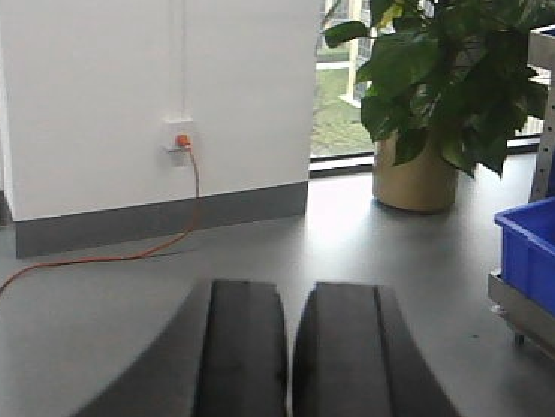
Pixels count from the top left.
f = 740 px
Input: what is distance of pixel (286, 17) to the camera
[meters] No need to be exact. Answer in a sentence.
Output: Pixel (286, 17) appears at a camera distance of 2.09 meters.
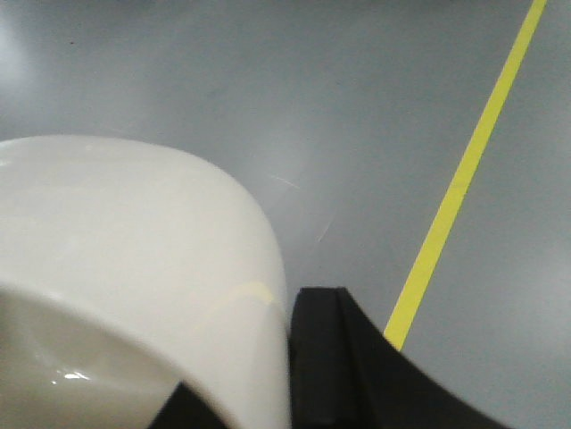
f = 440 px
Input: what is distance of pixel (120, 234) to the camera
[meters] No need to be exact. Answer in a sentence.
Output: Pixel (120, 234) appears at a camera distance of 0.09 meters.
